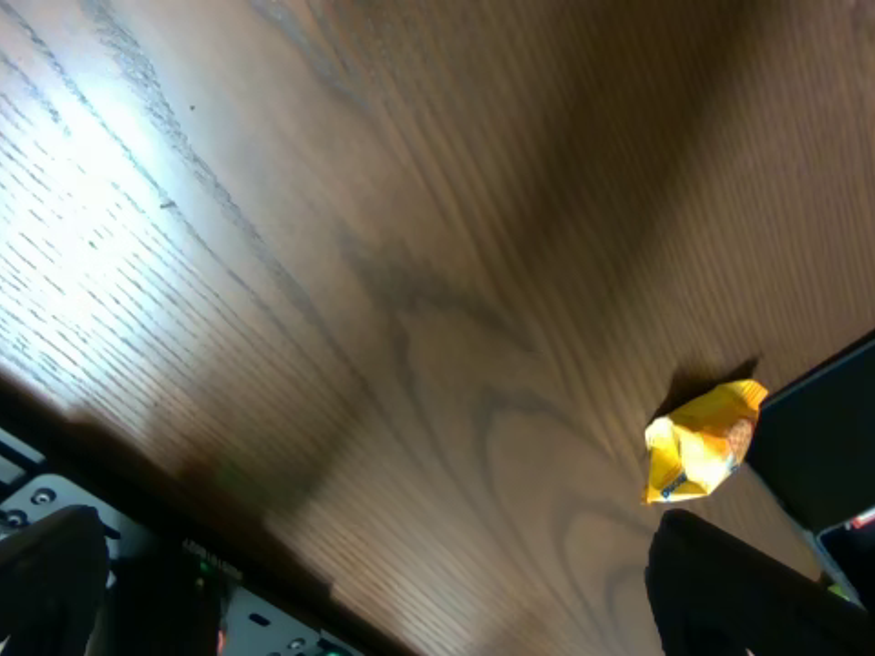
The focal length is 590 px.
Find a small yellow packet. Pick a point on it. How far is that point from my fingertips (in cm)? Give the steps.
Where the fingertips would meet: pixel (366, 539), depth ≈ 9.5 cm
Small yellow packet: pixel (699, 438), depth ≈ 31.8 cm
Ahead = object depth − fingertip depth = 31.8 − 9.5 = 22.3 cm
Right of the fingertips ≈ 17.7 cm
Down from the fingertips ≈ 2.5 cm
Total distance = √(ahead² + right² + down²) = √(22.3² + 17.7² + 2.5²) = 28.6 cm
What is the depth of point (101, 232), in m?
0.239
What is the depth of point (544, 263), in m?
0.280
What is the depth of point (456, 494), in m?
0.355
